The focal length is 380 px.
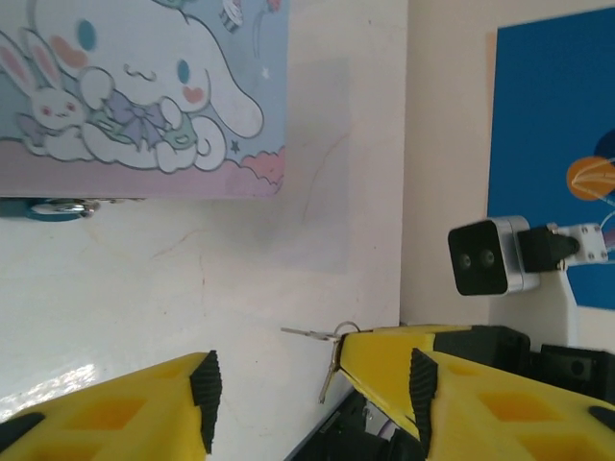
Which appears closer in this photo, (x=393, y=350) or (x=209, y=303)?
(x=393, y=350)

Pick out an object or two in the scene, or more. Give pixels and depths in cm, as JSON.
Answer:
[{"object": "key", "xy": [307, 333], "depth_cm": 37.8}, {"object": "padlock", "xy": [53, 207], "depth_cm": 13.5}]

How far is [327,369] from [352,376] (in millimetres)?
277

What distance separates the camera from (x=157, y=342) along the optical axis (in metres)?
0.22

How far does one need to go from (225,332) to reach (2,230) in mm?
156

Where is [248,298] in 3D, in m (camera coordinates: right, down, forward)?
(-0.047, 0.053, 0.295)

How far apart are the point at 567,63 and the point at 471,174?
196 millimetres

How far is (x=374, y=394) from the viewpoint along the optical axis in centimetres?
15.5

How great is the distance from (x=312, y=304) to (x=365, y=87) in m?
0.27

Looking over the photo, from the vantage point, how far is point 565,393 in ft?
0.22

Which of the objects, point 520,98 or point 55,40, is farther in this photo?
point 520,98

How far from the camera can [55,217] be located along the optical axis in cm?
14.4

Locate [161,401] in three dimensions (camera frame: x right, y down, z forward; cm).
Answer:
(-2.6, 3.0, 6.6)

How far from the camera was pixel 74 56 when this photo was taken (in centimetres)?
10.5

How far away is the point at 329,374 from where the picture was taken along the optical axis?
42.5 centimetres

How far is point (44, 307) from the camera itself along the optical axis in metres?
0.17

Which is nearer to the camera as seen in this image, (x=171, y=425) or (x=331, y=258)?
(x=171, y=425)

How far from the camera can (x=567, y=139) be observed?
542 millimetres
